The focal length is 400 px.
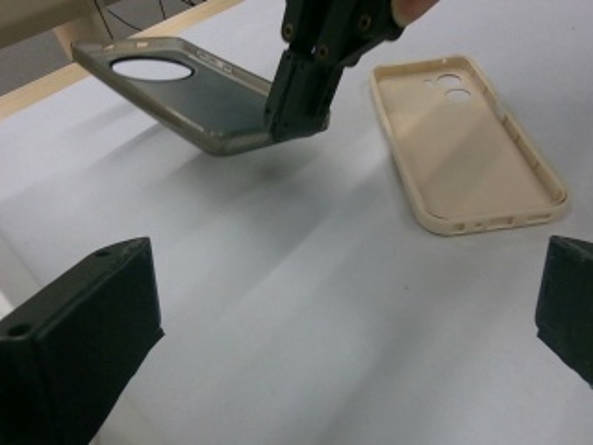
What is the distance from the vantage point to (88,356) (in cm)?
6.9

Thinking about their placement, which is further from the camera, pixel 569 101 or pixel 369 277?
pixel 569 101

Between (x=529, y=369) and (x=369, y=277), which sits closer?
(x=529, y=369)

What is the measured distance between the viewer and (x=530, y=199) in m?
0.225

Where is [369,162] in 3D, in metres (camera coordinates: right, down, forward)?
(0.049, -0.040, 0.265)

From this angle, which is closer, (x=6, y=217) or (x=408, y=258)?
(x=408, y=258)

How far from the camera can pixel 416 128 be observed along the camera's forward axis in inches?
11.00

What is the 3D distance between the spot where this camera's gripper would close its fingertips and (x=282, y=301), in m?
0.098

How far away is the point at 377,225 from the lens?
0.228 m

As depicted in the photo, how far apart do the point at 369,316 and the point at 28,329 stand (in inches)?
6.05

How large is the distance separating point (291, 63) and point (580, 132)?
0.686ft

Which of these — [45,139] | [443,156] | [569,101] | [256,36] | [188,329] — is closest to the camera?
[188,329]

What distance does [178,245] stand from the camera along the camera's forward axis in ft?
0.774

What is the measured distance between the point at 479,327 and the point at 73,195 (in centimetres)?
26.1

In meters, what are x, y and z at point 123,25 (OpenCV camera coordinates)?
(-0.884, -1.011, 2.091)

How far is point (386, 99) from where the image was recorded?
30.8 centimetres

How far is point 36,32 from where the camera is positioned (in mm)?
1435

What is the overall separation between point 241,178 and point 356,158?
3.06 inches

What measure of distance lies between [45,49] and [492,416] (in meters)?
2.588

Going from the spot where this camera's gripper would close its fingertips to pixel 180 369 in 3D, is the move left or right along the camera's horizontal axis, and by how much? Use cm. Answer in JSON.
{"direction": "left", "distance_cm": 6.7}

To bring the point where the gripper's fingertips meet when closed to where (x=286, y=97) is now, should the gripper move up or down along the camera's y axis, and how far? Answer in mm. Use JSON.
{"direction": "up", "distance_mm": 66}

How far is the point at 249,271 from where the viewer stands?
21.7 centimetres

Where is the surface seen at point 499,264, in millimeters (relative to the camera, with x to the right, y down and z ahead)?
(104, 21, 201)

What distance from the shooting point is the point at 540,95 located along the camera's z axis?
0.291 m

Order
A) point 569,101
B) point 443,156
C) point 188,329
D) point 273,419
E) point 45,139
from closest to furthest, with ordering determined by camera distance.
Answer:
1. point 273,419
2. point 188,329
3. point 443,156
4. point 569,101
5. point 45,139

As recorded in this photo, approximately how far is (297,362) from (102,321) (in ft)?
0.402

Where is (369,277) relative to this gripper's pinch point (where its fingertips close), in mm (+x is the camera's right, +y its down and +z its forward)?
(23, 21, 93)
